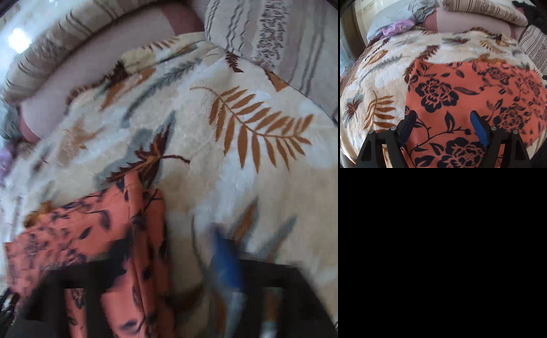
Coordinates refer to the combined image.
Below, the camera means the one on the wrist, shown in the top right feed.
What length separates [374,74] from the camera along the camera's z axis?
227 mm

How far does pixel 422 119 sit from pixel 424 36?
18.13 inches

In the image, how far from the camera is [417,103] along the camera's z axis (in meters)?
0.138

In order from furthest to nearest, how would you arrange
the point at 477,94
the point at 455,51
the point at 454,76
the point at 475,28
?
the point at 475,28
the point at 455,51
the point at 454,76
the point at 477,94

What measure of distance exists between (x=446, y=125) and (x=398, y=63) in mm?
253

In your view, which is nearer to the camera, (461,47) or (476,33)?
(461,47)

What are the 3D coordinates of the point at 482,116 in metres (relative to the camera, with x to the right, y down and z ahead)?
(0.067, 0.054, 0.123)

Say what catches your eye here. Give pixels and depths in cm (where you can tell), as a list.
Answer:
- grey pillow (399, 13)
- cream leaf-patterned blanket (385, 71): 23.2 cm
- pink sheet (470, 24): 45.4 cm
- lilac cloth (397, 27): 37.9 cm

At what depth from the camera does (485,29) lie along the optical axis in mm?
452

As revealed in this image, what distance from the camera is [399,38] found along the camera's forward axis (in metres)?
0.417

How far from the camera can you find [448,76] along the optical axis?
18.9 cm

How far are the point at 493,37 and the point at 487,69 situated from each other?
429 millimetres

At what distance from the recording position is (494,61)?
24.3 cm

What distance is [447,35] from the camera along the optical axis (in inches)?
17.05

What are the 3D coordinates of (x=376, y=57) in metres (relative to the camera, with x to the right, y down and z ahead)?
(-0.335, -0.140, 0.308)

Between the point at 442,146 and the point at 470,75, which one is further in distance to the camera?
the point at 470,75

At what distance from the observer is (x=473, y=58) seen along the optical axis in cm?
27.1

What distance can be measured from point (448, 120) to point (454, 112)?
1.7 centimetres
